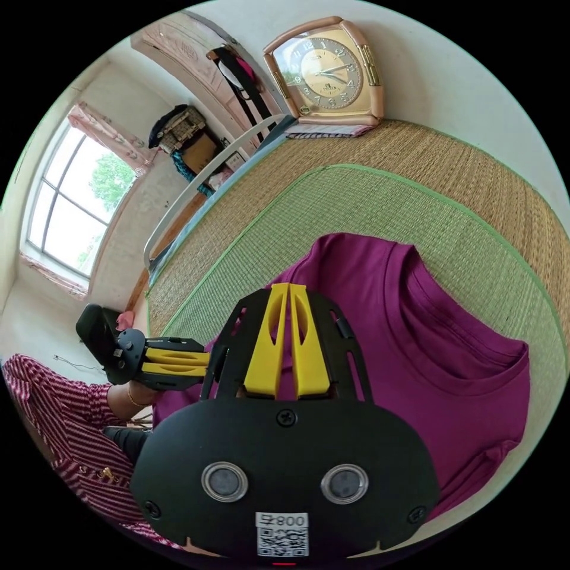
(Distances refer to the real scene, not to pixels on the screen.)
The Euclidean distance from the point at (165,183) to the point at (269,402) measures 2841 mm.
Along the camera's viewing axis, the point at (305,160) is 357 mm out.
Of the point at (371,239) and the point at (269,402), the one nearer the lens is the point at (269,402).
Of the point at (165,183) and the point at (391,257), the lower depth value goes to the point at (391,257).
The point at (185,159) is at a depth of 1240 mm.
The point at (177,161) is at a depth of 1253 mm.
Straight-line distance, the point at (185,159) to the point at (371,239): 2074 mm.
